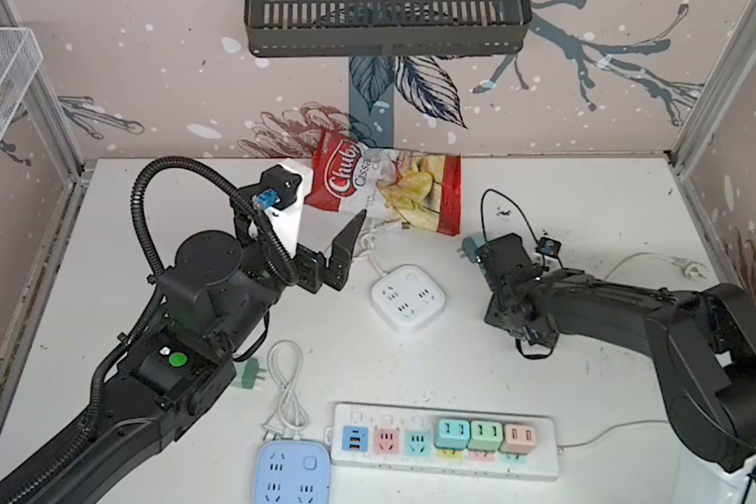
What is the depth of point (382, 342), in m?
0.990
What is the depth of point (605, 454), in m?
0.878
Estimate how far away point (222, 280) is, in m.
0.522
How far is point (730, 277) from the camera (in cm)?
111.8
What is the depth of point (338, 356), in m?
0.966
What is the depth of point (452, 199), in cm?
114.4
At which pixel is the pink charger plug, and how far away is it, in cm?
(519, 438), 81.8 cm
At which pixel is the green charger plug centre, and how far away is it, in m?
(485, 436), 0.818 m
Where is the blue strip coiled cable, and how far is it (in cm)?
(292, 414), 90.3 cm
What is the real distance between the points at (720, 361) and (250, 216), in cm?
45.0
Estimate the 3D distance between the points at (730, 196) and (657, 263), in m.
0.203
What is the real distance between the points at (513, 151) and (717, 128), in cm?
36.3
